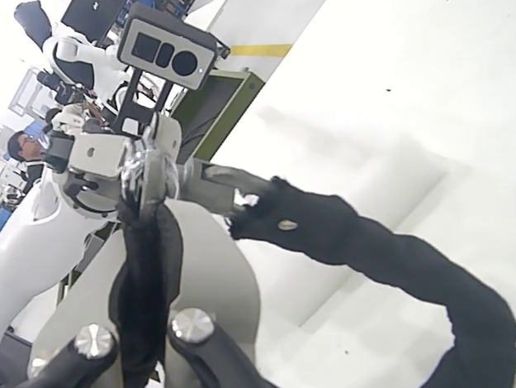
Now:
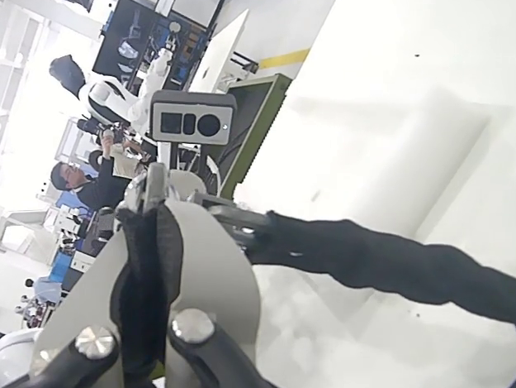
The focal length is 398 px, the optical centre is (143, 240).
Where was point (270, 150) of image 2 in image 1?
[231, 150]
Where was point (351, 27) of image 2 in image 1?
[329, 43]
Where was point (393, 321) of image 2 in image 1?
[322, 350]
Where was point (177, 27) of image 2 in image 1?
out of view
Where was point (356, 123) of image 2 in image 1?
[318, 145]
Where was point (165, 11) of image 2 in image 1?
out of view
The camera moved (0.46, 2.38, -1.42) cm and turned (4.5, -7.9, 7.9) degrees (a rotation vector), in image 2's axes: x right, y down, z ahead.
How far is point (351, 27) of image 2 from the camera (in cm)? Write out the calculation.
Same point in image 1: (329, 43)
Lens distortion: too large to triangulate
Estimated depth: about 48.3 cm
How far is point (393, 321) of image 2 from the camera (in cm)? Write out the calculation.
Same point in image 1: (322, 350)
Lens distortion: too large to triangulate
Estimated depth: about 27.8 cm
